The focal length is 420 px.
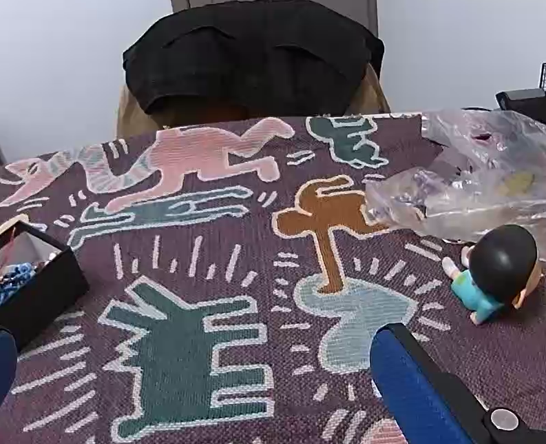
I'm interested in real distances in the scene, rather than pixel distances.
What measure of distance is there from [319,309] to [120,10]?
1636 millimetres

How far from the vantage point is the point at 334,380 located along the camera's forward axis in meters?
0.32

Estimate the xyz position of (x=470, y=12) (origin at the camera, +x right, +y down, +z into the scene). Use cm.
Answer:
(59.8, -58.1, 102.3)

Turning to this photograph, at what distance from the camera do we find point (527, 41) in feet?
2.69

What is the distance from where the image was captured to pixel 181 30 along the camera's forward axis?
0.75 meters

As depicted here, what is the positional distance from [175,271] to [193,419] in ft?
0.56

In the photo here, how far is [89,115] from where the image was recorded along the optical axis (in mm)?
1782

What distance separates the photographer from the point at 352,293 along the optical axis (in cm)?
38.6

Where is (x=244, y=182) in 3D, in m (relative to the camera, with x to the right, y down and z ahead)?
(-0.037, -0.051, 0.544)

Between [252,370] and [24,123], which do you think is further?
[24,123]

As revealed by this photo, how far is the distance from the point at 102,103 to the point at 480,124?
67.08 inches

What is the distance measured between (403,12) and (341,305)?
145.9cm

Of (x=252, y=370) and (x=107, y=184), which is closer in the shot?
(x=252, y=370)

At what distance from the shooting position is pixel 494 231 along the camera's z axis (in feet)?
1.05

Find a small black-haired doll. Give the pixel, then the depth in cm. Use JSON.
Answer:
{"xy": [496, 274], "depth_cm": 30.3}

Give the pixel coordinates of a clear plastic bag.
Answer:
(496, 181)

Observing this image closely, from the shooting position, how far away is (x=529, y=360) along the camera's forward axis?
302mm

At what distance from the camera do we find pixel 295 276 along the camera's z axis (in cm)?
40.9
